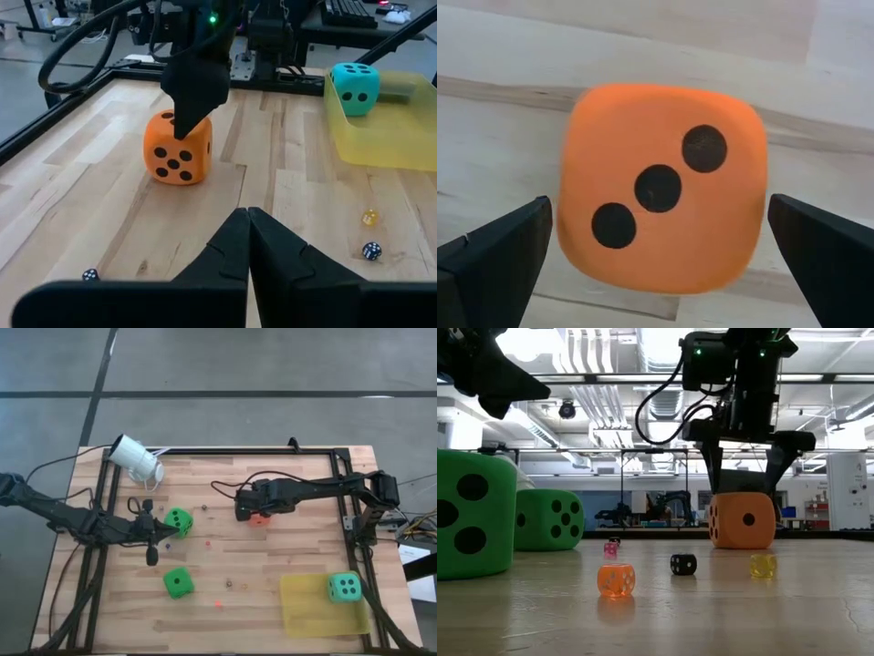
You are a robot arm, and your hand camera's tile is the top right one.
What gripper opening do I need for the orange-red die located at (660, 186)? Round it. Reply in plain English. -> From the image, the width of the orange-red die located at (660, 186) is estimated at 8 cm.
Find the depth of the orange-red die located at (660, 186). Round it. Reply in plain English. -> The orange-red die located at (660, 186) sits 11 cm from the camera.
